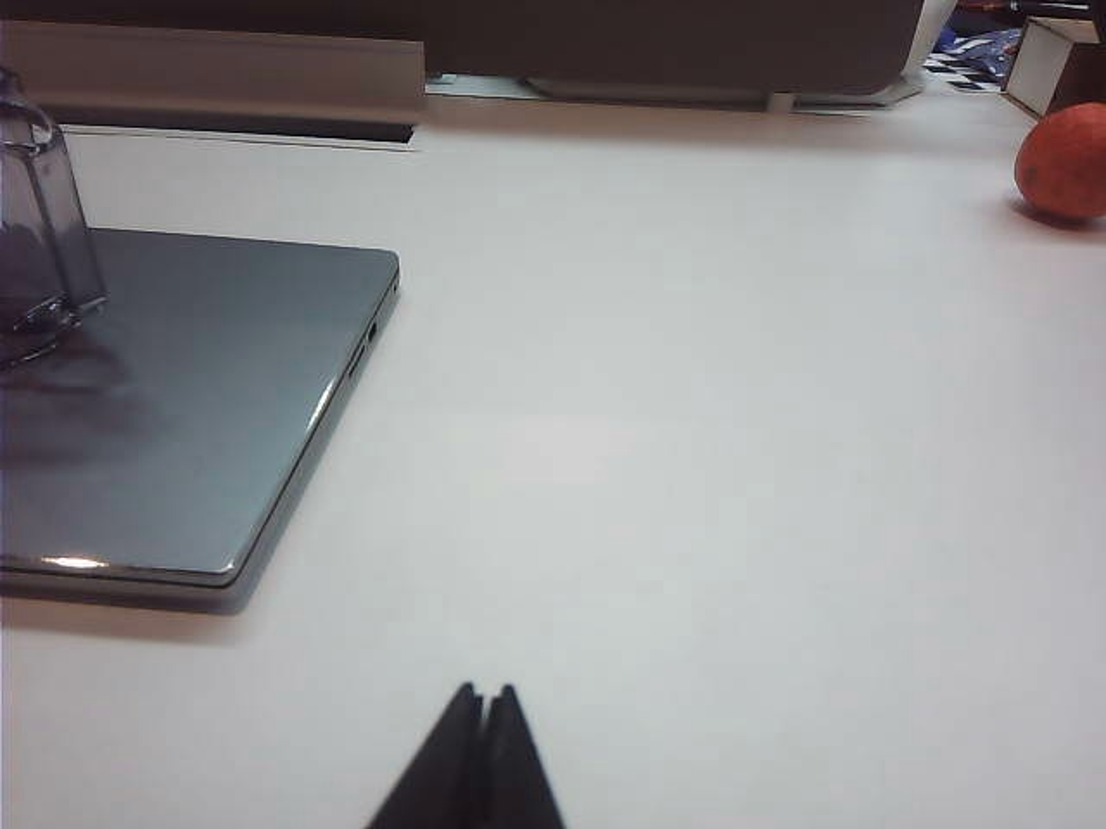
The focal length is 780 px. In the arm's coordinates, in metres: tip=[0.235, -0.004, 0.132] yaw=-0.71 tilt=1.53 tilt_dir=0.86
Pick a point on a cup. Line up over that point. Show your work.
Cup: pixel (35, 208)
Where the gripper would land: below the image
Error right in the image ≈ -0.181 m
Error up in the image ≈ 0.208 m
Image right, in the arm's axes = (cos(yaw), sin(yaw)) = (cos(-0.71), sin(-0.71)) = (0.758, -0.652)
Image up, in the arm's axes = (-sin(yaw), cos(yaw)) = (0.652, 0.758)
Move = error right × image right + error up × image up = -0.181 × (0.758, -0.652) + 0.208 × (0.652, 0.758) = (-0.002, 0.276) m
Goal = tip + move = (0.235, -0.004) + (-0.002, 0.276) = (0.233, 0.272) m
Distance to move = √((-0.002)² + 0.276²) = 0.276 m
Lined up before the move (within 0.02 m)? 0.276 ≥ 0.02, so no
